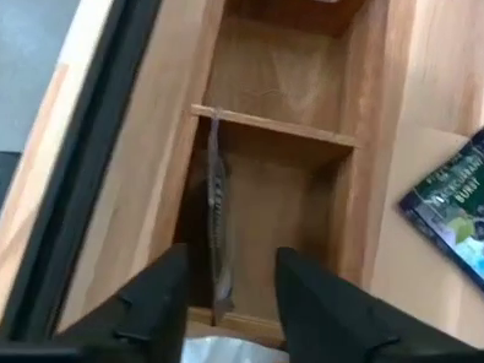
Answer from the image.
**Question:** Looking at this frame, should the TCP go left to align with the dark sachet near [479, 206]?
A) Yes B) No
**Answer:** B

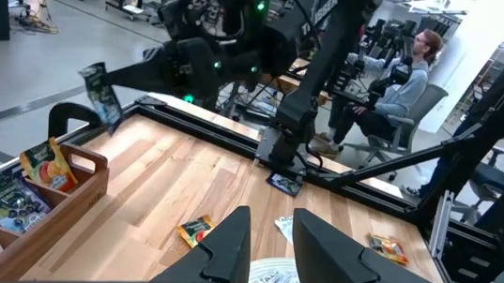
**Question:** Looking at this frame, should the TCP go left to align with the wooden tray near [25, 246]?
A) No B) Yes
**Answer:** B

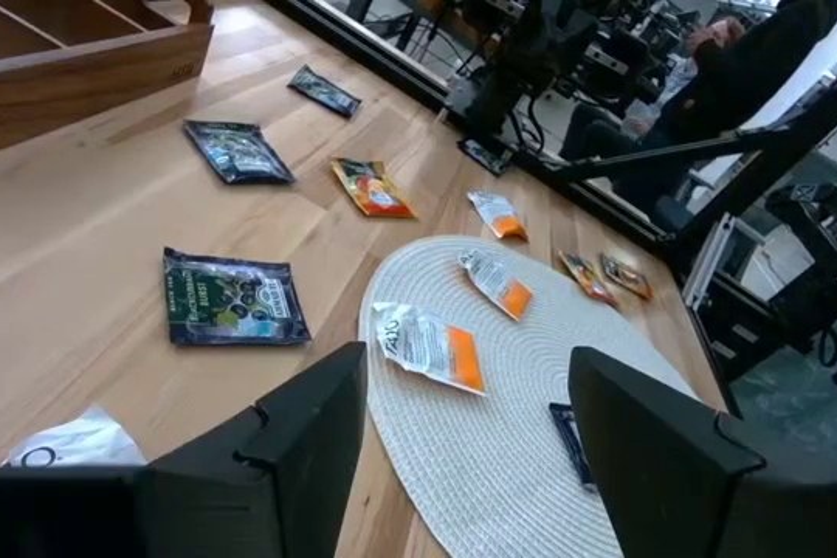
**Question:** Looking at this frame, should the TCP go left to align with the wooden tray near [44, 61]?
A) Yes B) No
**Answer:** A

